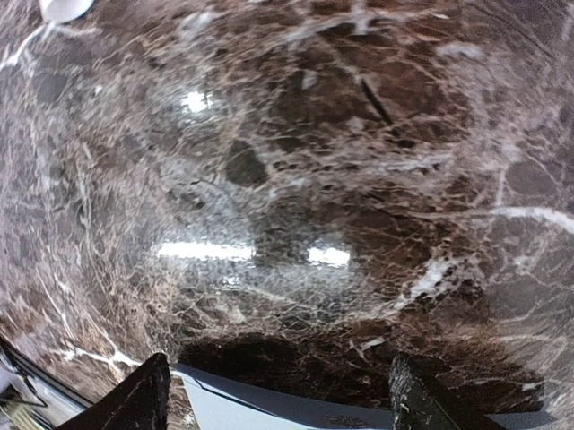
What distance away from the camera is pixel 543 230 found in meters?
0.08

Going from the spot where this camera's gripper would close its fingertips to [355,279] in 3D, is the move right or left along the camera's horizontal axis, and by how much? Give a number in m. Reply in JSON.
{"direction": "right", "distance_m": 0.028}

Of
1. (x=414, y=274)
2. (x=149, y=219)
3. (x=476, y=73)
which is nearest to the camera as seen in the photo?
(x=476, y=73)

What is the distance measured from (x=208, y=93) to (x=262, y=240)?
0.187ft

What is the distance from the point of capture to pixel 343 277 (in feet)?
0.36

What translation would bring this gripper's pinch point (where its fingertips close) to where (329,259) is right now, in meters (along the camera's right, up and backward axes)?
(0.018, 0.036, -0.015)

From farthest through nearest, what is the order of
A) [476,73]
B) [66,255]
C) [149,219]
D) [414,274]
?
1. [66,255]
2. [149,219]
3. [414,274]
4. [476,73]

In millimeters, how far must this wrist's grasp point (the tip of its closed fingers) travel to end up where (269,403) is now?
69

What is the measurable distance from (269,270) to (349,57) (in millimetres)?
82

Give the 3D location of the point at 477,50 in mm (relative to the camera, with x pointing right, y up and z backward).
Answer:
(59, 49, -69)

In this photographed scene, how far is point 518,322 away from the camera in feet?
0.31

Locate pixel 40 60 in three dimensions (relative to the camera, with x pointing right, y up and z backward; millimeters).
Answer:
(-130, 85, -118)

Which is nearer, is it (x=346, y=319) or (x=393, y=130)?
(x=393, y=130)

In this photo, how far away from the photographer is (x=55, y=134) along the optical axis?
0.431ft

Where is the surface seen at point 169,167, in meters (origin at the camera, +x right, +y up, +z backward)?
(-0.043, 0.019, -0.115)

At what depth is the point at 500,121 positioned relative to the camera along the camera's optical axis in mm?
74

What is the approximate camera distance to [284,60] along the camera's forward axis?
0.09m

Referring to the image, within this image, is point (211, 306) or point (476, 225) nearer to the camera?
point (476, 225)

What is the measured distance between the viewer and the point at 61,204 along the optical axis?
0.485 ft

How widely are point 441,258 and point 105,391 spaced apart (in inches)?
12.11

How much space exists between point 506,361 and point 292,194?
12.1 centimetres

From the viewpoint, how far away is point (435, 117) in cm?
8.1

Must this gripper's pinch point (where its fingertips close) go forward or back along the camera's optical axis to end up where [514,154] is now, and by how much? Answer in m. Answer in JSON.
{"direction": "back", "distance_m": 0.017}

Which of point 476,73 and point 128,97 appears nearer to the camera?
point 476,73

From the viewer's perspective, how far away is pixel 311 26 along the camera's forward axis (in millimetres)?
82

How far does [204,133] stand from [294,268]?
60 mm

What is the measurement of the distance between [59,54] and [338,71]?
137 millimetres
